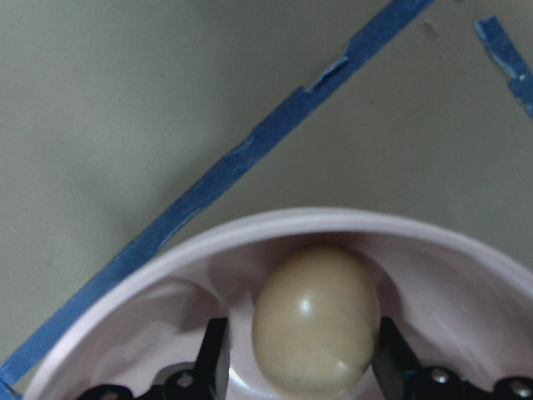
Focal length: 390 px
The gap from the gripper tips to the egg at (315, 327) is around 4.3 centimeters.
